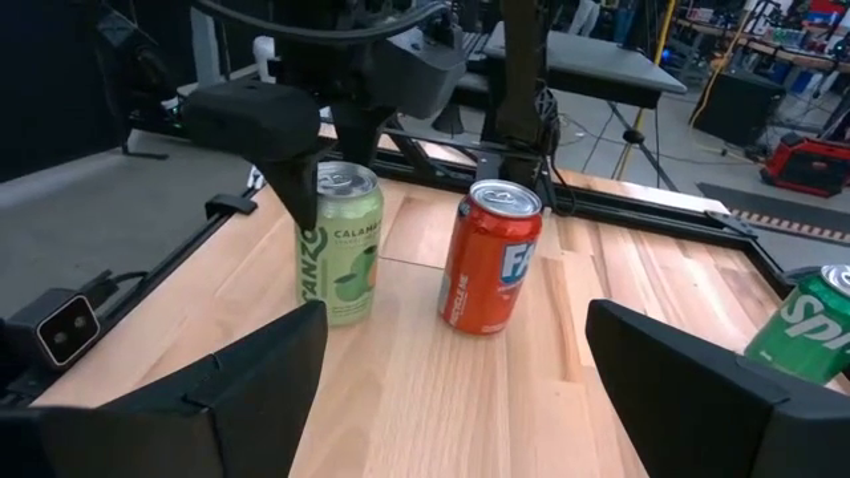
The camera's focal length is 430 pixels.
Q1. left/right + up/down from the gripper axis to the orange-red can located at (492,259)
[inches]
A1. right 1.6 in / down 2.7 in

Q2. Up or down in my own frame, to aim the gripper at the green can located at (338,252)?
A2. down

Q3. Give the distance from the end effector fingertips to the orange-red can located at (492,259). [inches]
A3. 8.3 in

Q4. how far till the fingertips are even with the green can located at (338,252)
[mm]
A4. 185 mm

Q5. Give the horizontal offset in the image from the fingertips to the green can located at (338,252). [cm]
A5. left 7.0 cm

